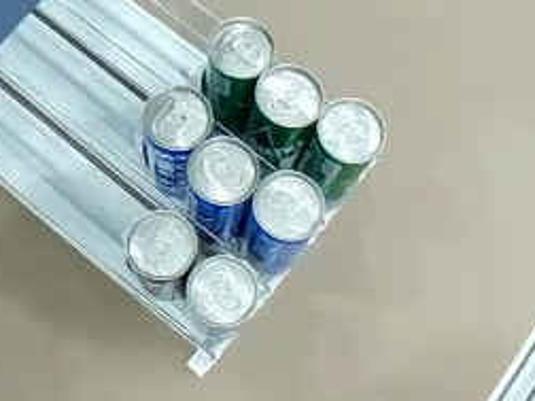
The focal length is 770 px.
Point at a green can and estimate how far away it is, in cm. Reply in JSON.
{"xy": [289, 96], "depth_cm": 55.8}
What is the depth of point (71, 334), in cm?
65.6
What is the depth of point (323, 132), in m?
0.547
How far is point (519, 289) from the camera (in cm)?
65.8
